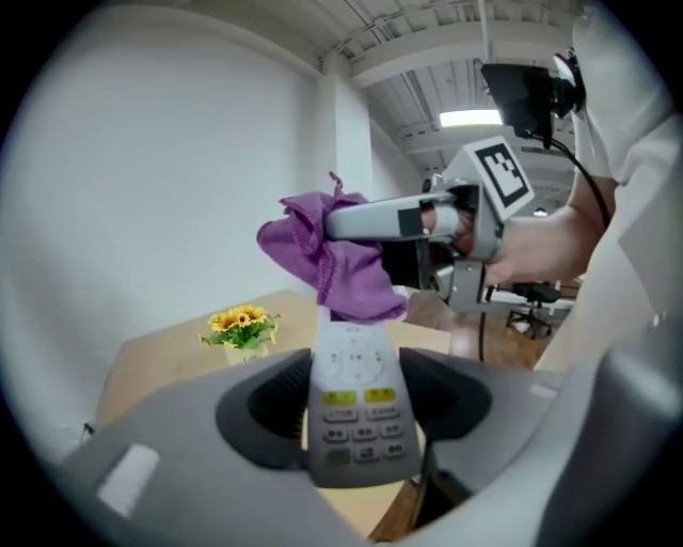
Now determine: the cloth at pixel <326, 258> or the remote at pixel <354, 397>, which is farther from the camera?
The cloth.
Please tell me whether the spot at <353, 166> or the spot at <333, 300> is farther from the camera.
The spot at <353, 166>.
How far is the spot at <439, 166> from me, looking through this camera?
325 cm.
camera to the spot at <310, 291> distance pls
122 cm.
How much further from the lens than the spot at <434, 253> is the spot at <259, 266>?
73 cm.
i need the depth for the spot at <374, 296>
12 cm.
